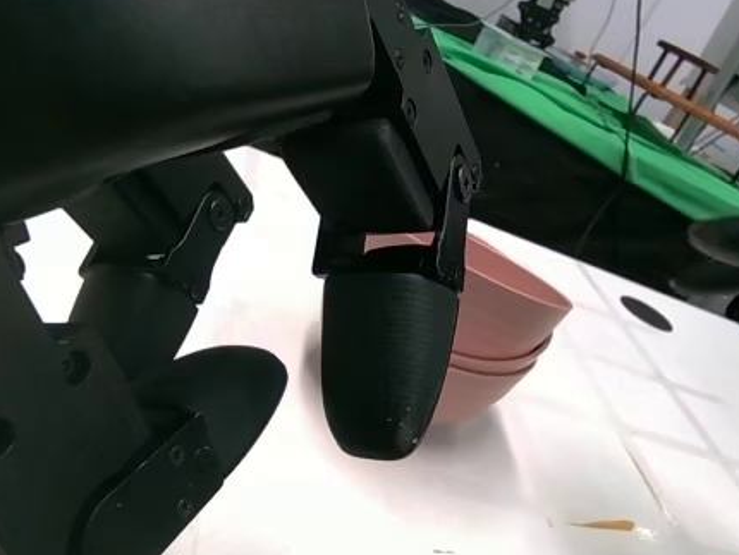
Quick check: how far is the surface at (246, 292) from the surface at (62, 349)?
Around 31 cm
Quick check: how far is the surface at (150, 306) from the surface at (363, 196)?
Around 4 cm
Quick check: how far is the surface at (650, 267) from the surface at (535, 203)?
Around 26 cm
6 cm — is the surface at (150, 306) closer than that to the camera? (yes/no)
No
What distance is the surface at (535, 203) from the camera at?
Around 105 cm
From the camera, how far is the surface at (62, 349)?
Around 9 cm
